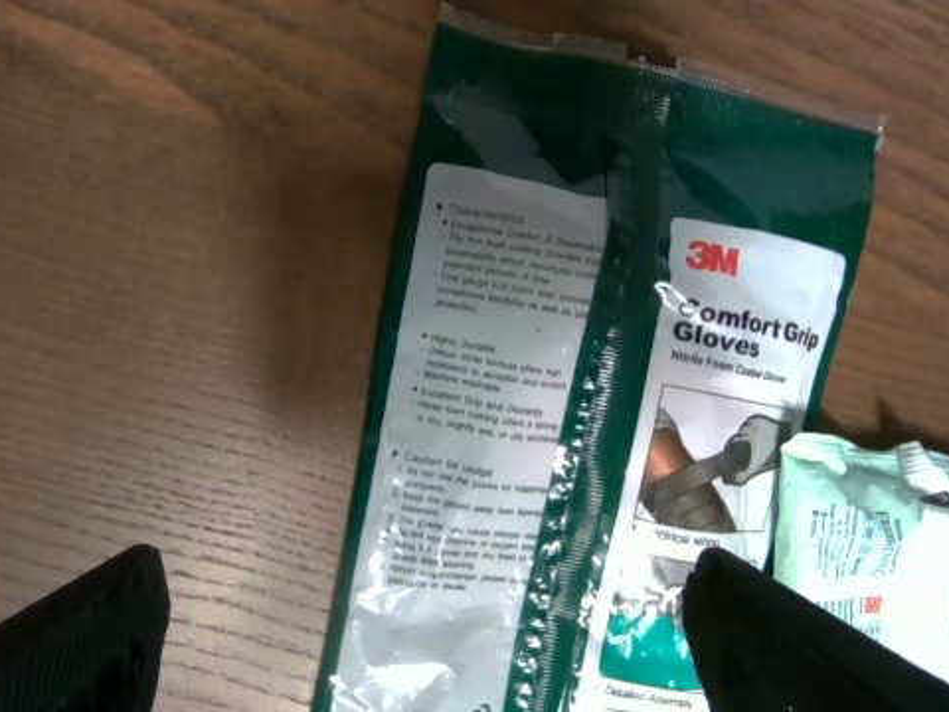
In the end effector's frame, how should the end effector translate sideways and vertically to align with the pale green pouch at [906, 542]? right 13.9 cm; down 5.5 cm
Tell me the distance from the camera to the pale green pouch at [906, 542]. 18.1 cm
